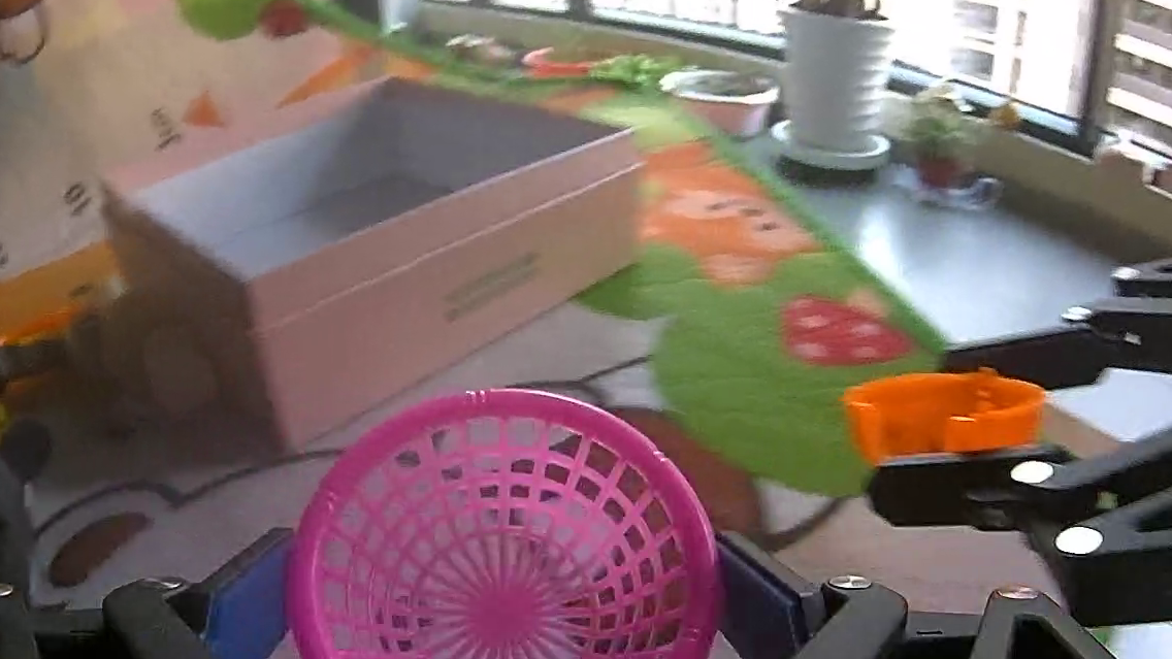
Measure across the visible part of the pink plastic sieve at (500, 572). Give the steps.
True span ≈ 7.4 cm
Endpoints: (290, 556), (721, 590)
Apparent span = sqrt((721 - 290)^2 + (590 - 556)^2) = 432 px
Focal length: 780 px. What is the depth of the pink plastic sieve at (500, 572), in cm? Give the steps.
Depth = focal length * true span / apparent span = 780 * 7.4 / 432 = 13.4 cm
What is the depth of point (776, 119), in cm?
215.2
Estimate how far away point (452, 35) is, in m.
3.412
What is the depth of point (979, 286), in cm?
139.6
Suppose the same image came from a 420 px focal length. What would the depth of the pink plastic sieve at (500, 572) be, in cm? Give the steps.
Depth = focal length * true span / apparent span = 420 * 7.4 / 432 = 7.2 cm
